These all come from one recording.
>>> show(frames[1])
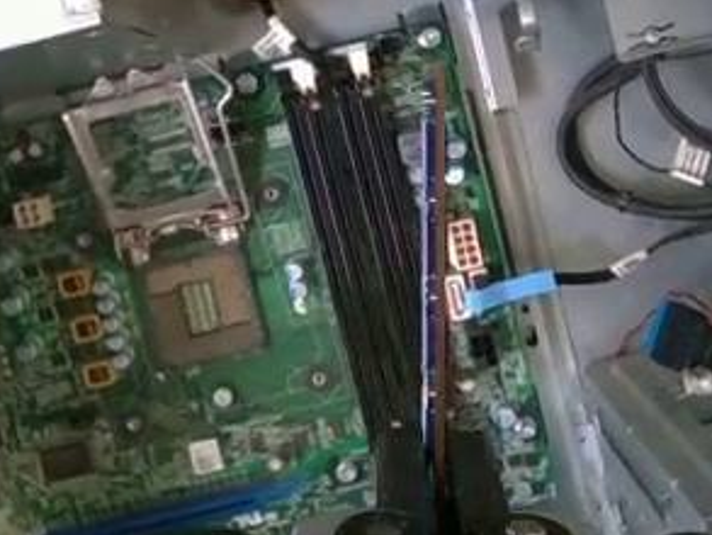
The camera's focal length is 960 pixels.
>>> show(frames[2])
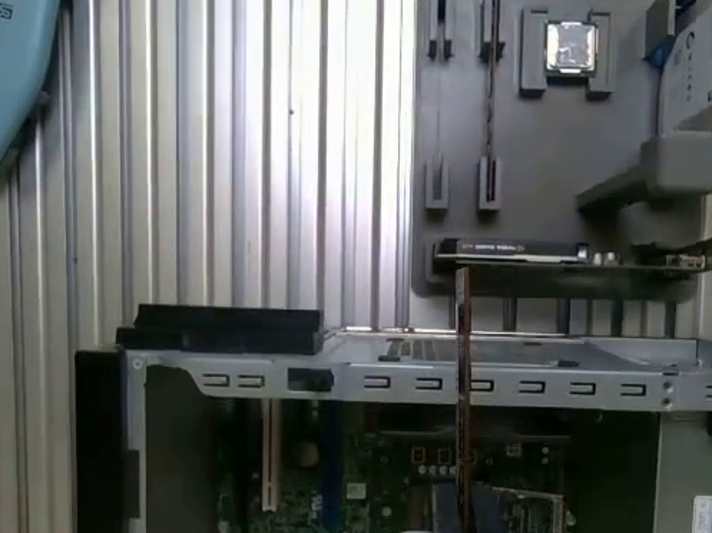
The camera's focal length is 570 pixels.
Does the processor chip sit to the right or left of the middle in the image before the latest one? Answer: Left.
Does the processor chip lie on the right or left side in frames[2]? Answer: Right.
